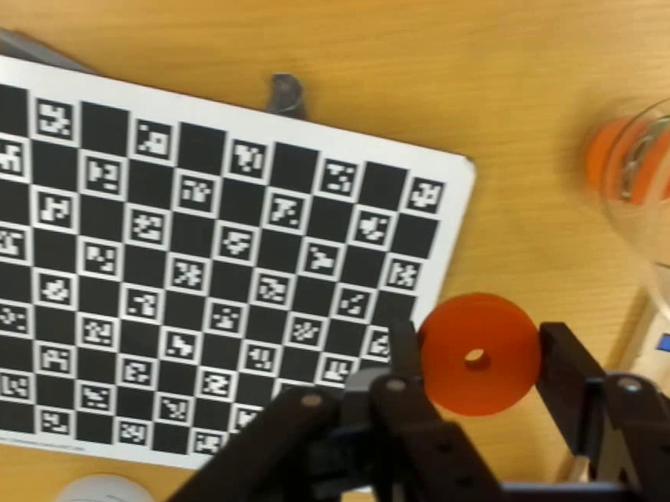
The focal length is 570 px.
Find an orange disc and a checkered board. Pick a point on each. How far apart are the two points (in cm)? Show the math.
Orange disc: pixel (479, 336), depth ≈ 16.2 cm
Checkered board: pixel (160, 249), depth ≈ 26.2 cm
Offset in the image plane ≈ 13.3 cm
Depth offset = 26.2 - 16.2 = 10.0 cm
Straight-line distance = √(offset in the image plane² + depth offset²) = √(13.3² + 10.0²) = 16.6 cm
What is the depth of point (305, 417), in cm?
11.1
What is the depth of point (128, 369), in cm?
28.9
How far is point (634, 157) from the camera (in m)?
0.21
